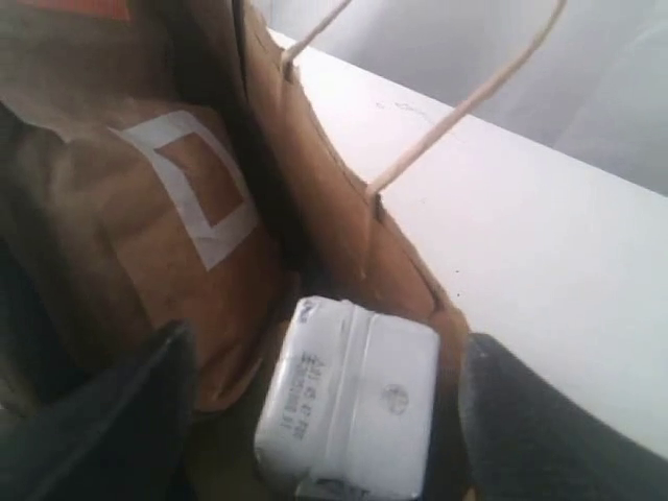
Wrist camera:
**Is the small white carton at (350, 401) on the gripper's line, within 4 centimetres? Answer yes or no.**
yes

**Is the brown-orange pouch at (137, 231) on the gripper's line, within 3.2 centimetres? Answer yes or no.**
no

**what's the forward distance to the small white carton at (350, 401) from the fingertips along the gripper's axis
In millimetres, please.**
12 millimetres

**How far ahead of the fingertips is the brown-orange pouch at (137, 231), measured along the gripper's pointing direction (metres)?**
0.072 metres

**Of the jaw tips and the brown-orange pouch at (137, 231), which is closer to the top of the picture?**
the brown-orange pouch at (137, 231)

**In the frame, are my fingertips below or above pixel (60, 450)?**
above

